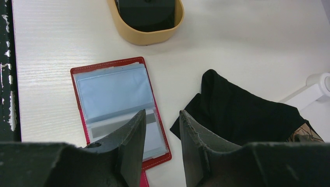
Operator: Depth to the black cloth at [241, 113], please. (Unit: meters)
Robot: approx. 0.27 meters
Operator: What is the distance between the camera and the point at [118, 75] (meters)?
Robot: approx. 0.23 meters
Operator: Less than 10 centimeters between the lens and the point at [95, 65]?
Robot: no
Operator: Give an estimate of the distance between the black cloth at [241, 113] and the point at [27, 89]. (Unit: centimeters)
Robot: approx. 30 centimeters
